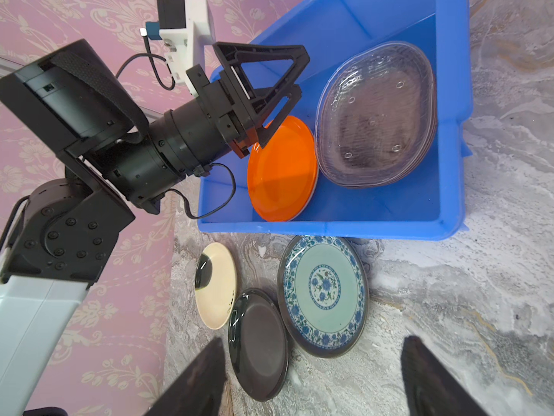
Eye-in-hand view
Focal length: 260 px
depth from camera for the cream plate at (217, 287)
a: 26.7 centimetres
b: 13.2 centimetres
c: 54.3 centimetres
c

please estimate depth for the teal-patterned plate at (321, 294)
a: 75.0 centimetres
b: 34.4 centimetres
b

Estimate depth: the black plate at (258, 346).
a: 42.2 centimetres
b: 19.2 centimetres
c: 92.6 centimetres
a

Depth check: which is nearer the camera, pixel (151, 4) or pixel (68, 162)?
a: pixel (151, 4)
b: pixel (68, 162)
b

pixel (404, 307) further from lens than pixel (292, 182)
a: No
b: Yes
a

